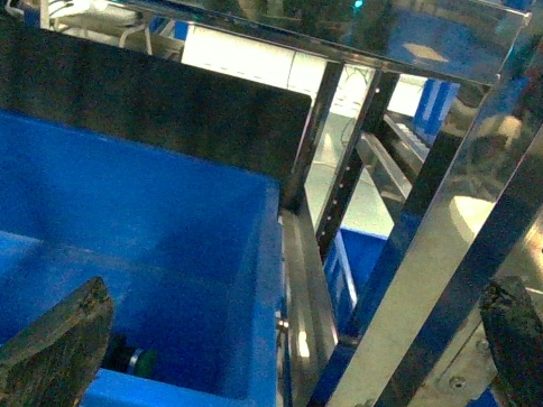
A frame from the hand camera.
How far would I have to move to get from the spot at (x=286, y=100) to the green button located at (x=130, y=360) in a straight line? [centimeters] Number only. 32.9
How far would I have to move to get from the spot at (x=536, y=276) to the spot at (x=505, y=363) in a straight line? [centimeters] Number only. 29.1
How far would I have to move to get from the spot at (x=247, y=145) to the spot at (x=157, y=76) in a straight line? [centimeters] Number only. 13.3
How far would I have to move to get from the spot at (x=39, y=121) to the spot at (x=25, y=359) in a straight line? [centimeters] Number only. 53.7
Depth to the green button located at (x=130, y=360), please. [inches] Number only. 16.9
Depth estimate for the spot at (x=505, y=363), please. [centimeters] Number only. 9.3
